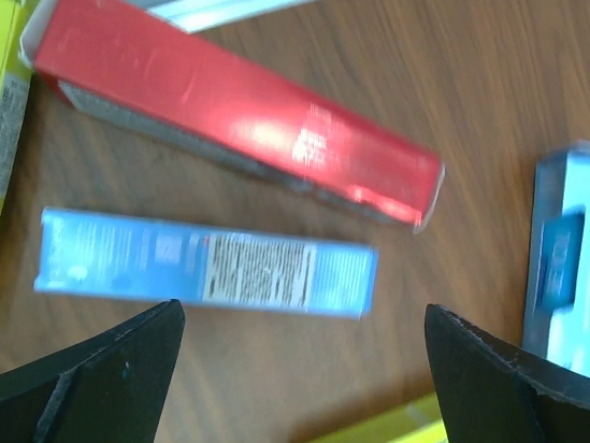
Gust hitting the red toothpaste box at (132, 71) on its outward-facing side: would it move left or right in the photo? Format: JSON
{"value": "right"}
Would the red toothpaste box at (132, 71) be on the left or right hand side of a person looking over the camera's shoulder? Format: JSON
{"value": "left"}
